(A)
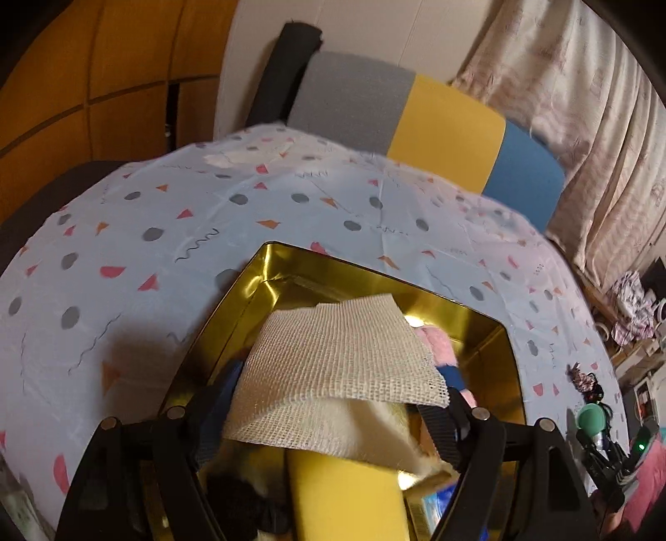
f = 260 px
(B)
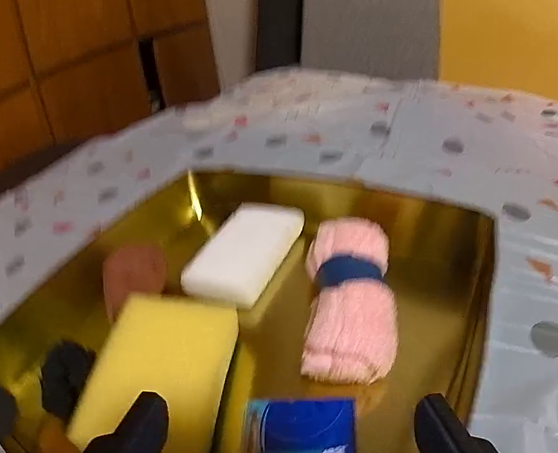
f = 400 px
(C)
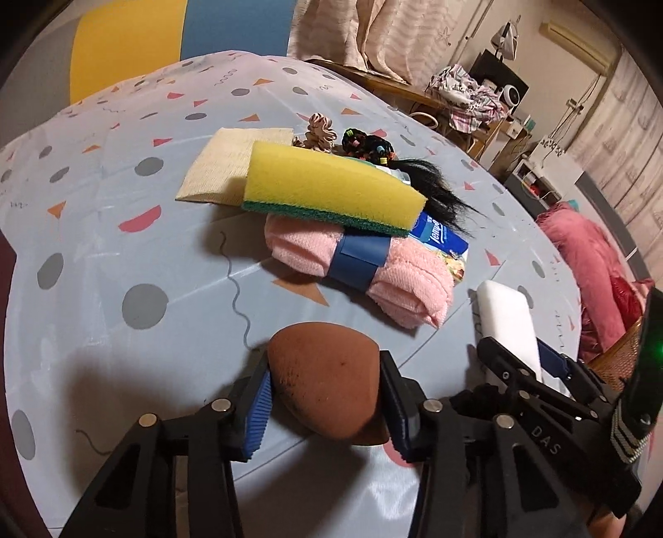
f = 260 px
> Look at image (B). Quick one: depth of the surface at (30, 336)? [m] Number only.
0.236
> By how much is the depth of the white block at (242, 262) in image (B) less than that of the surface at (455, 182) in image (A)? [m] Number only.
0.496
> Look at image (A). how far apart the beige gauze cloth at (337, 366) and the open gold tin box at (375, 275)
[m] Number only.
0.160
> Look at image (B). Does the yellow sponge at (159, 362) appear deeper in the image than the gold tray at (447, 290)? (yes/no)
no
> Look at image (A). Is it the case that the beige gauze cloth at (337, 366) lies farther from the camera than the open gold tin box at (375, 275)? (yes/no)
no
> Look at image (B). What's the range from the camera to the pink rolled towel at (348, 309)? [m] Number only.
0.202
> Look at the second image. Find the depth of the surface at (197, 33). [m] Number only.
1.343
